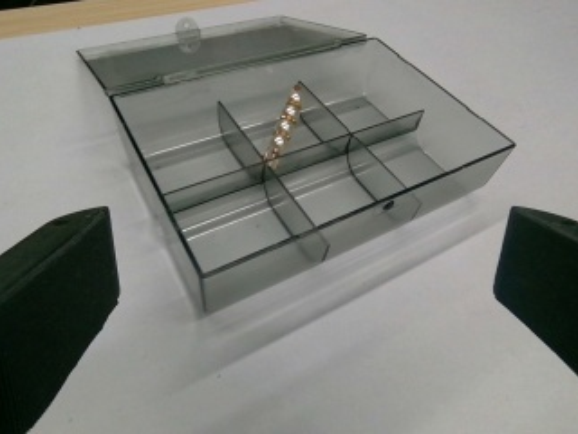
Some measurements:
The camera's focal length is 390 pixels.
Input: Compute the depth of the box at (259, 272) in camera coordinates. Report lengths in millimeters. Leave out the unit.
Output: 163
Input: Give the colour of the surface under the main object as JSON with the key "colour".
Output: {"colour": "white"}
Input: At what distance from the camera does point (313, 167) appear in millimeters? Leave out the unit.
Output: 241
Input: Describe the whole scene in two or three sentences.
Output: A transparent, smoky grey plastic box with several compartments sits open on a white surface, its lid folded back. A shiny piece with pearl-like beads and gold-coloured parts leans inside one of the compartments. Two dark gripper fingers reach in from the left and right edges of the photo.
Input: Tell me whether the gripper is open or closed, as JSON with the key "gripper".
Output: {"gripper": "open"}
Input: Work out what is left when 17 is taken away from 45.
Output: Taking 17 away from 45 leaves 28.
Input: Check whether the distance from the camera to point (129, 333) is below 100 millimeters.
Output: no
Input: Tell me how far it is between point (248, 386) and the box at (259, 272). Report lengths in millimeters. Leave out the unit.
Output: 49
